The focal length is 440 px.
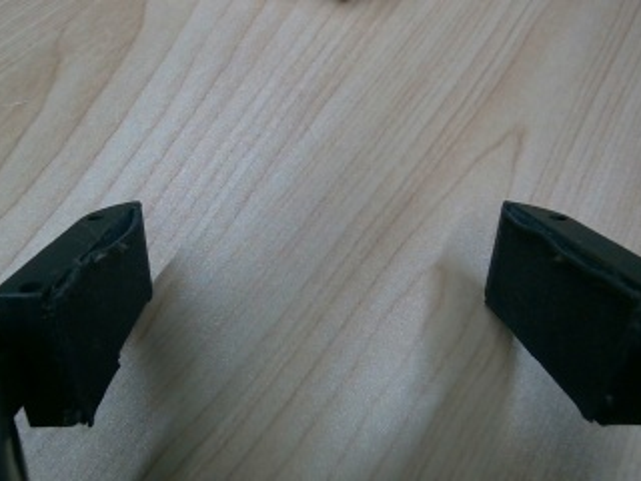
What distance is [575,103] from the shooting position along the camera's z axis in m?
0.13

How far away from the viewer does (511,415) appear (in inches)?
3.64

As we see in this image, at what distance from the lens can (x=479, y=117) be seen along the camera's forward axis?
125mm

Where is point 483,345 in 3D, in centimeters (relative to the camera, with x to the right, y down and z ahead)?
(3.6, 2.3, 9.8)

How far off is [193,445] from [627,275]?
8.0 centimetres

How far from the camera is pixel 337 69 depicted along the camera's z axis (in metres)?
0.13

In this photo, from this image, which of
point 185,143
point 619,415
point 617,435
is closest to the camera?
point 619,415

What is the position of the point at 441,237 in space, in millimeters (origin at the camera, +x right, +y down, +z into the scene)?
(29, -1, 108)

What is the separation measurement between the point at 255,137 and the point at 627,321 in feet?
0.29

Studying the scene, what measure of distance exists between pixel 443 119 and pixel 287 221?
0.05 metres

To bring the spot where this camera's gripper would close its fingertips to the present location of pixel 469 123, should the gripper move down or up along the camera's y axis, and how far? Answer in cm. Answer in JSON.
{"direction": "up", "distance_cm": 3.9}

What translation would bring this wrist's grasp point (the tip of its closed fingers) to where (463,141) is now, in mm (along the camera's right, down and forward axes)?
(37, -33, 8)

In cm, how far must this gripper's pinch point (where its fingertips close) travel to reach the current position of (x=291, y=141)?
3.5

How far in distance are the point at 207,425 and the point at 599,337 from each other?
0.07 metres

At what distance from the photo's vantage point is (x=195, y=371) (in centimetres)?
9.0

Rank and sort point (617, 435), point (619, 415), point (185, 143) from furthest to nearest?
point (185, 143) > point (617, 435) > point (619, 415)

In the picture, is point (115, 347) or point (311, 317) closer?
point (115, 347)

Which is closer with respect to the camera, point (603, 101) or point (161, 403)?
point (161, 403)

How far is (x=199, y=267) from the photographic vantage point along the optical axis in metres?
0.10

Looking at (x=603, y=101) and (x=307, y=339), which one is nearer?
(x=307, y=339)

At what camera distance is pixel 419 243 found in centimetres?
10.7

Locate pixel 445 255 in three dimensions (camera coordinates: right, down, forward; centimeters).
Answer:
(3.0, 0.4, 10.6)

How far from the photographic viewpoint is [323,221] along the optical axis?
108 mm

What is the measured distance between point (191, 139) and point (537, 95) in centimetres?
10.0

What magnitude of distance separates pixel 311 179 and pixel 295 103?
26mm

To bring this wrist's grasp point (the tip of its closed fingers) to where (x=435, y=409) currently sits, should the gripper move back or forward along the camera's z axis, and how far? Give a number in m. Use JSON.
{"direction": "back", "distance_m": 0.021}

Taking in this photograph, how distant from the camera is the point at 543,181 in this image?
0.386ft
